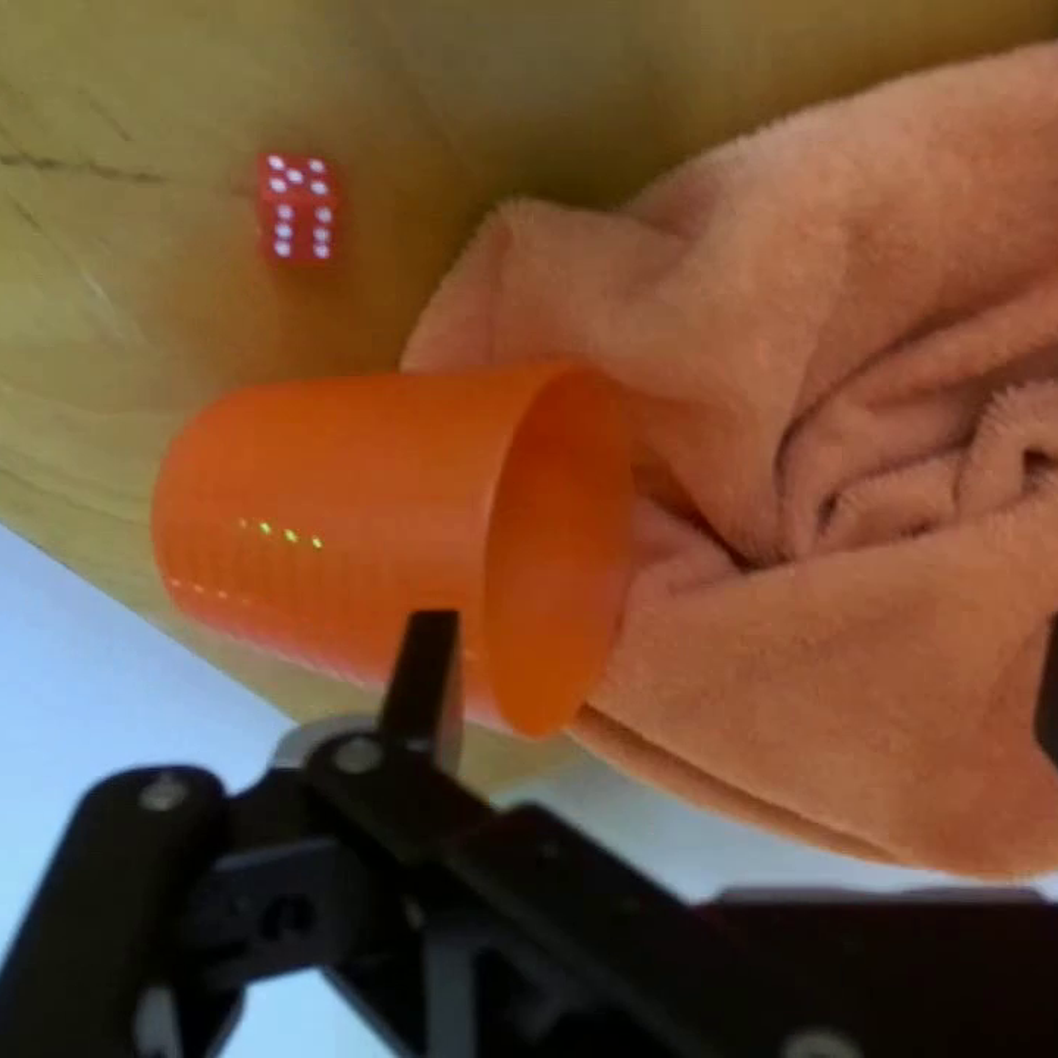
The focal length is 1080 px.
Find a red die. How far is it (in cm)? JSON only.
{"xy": [297, 207], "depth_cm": 20.0}
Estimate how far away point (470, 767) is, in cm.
42.7
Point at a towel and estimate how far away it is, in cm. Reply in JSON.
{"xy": [920, 296], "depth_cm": 23.4}
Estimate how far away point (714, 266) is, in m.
0.21
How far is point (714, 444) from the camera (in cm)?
22.8
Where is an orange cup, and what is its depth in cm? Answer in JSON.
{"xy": [331, 498], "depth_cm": 19.8}
